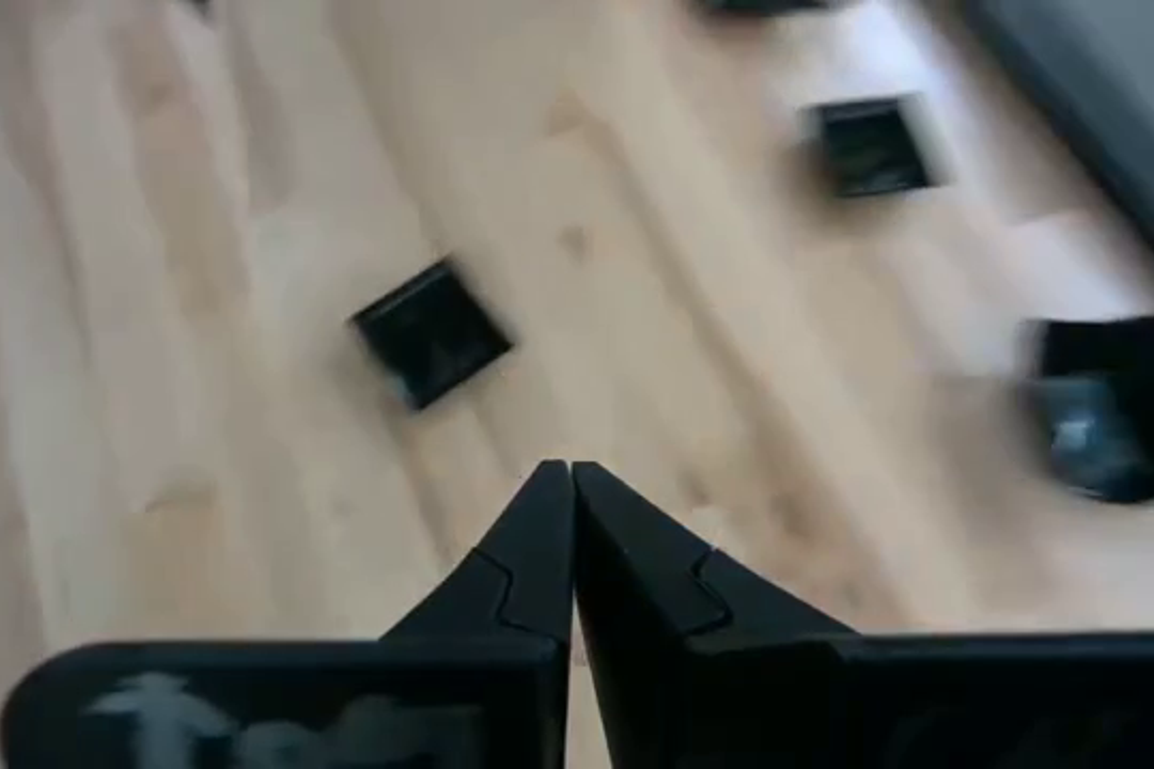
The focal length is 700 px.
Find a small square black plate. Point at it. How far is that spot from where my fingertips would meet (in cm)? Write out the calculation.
Where the fingertips would meet: at (585, 499), depth ≈ 10.9 cm
Small square black plate: at (432, 338), depth ≈ 35.3 cm
Forward = object depth − fingertip depth = 35.3 − 10.9 = 24.4 cm
Right of the fingertips ≈ -5.4 cm
Down from the fingertips ≈ -4.0 cm
Total distance = √(forward² + right² + down²) = √(24.4² + (-5.4)² + (-4.0)²) = 25.3 cm
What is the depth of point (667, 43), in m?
0.43
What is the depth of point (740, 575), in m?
0.07
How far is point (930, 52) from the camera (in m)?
0.42
